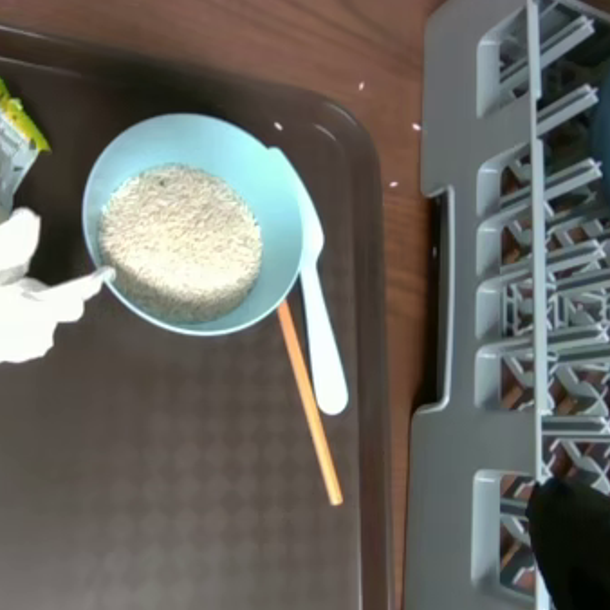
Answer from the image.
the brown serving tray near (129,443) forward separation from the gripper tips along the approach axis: 17.9cm
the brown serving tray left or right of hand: left
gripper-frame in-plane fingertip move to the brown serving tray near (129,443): 7.0cm to the left / 13.6cm down
